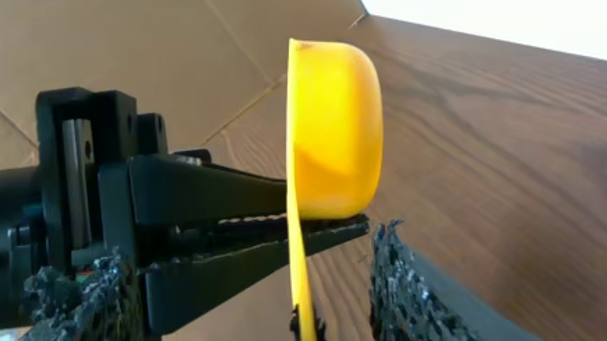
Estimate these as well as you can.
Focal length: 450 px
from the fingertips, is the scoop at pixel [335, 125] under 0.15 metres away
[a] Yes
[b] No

[a]

